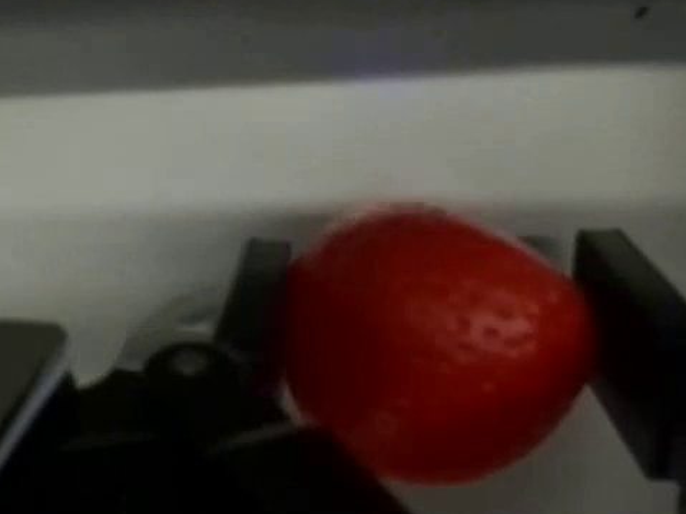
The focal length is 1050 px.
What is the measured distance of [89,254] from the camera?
0.186m

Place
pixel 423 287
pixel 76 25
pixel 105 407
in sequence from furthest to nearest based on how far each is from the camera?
1. pixel 76 25
2. pixel 423 287
3. pixel 105 407

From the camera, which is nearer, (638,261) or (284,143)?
(638,261)

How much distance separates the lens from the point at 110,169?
0.182m

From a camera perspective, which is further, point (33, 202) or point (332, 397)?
point (33, 202)

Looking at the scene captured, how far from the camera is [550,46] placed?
0.582ft

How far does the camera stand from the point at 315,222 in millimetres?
185

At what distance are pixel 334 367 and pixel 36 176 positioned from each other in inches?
2.71

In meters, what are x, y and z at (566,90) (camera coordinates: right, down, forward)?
(0.037, -0.028, 0.179)

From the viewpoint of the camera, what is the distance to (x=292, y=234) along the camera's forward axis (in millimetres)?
185

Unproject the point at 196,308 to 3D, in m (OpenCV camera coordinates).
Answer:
(-0.026, 0.009, 0.188)

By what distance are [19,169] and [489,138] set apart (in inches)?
3.25

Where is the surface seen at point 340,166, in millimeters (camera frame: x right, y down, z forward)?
(-1, -16, 183)

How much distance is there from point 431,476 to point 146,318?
63mm

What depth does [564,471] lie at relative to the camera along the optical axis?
195 millimetres

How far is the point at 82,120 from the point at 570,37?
8.5cm

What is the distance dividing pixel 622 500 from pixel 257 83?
3.91 inches

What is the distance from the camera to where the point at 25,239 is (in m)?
0.185

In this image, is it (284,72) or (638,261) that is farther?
(284,72)

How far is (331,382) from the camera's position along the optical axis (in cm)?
15.1

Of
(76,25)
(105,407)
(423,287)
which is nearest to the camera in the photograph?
(105,407)

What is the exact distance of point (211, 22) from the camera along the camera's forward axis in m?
0.175
